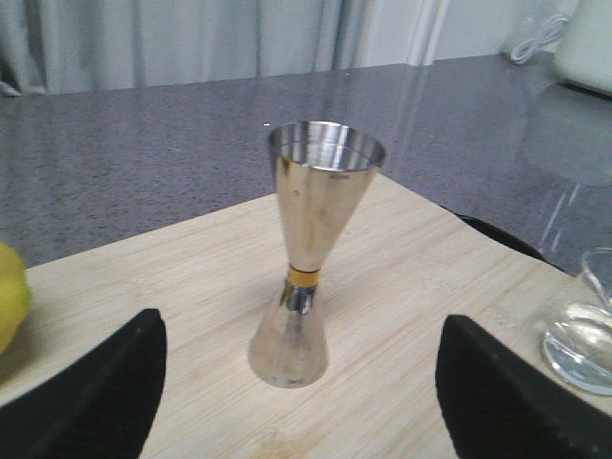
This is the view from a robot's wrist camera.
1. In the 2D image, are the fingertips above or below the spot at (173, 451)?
above
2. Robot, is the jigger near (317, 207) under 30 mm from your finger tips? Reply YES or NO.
NO
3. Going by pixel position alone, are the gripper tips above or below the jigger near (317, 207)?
below
